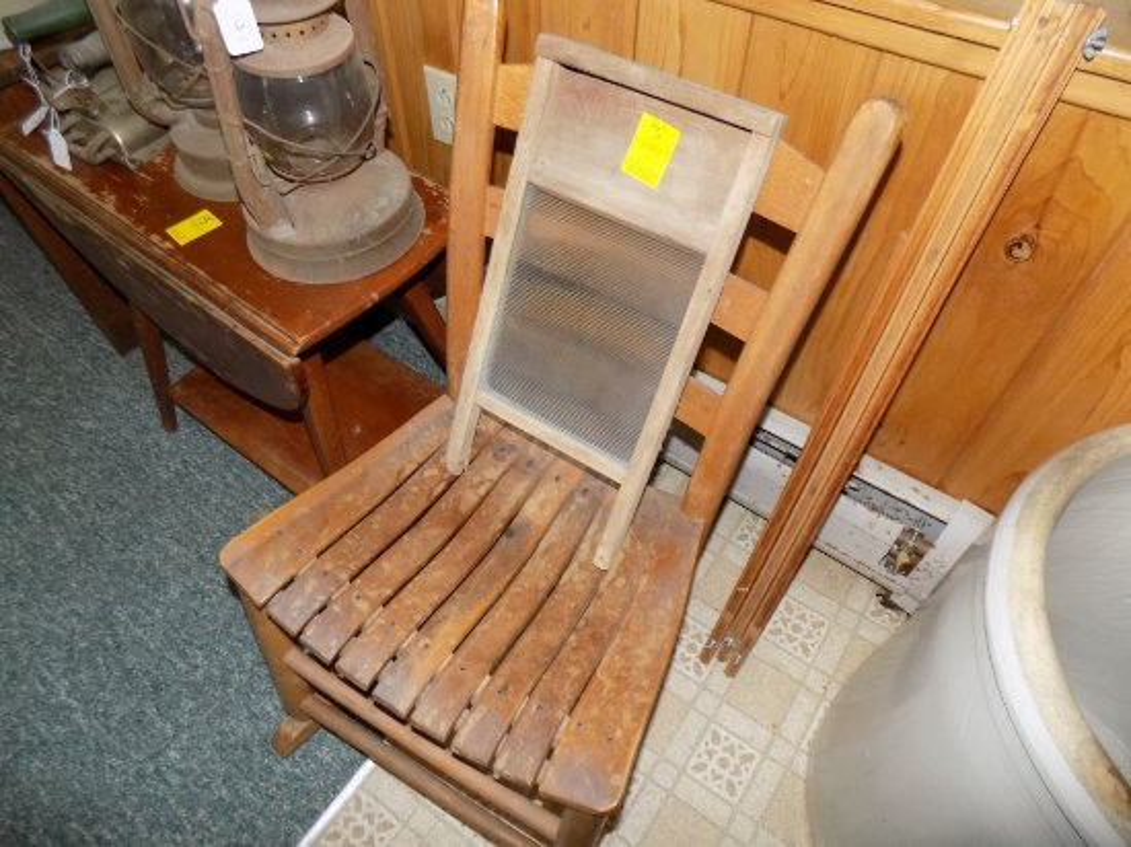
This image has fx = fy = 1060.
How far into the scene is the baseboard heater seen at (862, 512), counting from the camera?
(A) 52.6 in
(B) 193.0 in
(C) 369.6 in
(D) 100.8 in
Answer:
A
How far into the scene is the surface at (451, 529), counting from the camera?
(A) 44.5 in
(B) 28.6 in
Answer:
A
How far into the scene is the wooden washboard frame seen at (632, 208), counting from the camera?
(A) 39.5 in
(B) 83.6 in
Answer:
A
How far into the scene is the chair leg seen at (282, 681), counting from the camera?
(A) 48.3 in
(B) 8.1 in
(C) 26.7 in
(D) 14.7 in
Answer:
A
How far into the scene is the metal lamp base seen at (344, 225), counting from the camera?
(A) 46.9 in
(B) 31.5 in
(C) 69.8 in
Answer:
A
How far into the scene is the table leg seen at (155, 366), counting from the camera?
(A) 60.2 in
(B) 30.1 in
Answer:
A
